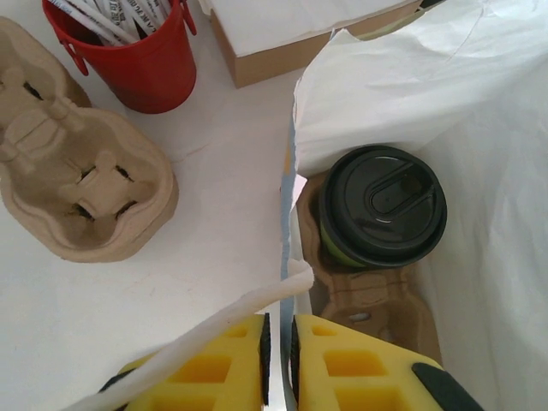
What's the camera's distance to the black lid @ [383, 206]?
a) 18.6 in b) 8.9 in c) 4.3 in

b

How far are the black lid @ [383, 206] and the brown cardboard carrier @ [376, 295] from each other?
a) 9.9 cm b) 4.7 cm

a

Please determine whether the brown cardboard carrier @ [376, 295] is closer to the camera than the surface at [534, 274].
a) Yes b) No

b

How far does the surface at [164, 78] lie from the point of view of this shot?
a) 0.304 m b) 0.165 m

a

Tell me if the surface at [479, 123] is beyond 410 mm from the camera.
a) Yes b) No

b

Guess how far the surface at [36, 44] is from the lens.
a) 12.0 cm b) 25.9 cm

b

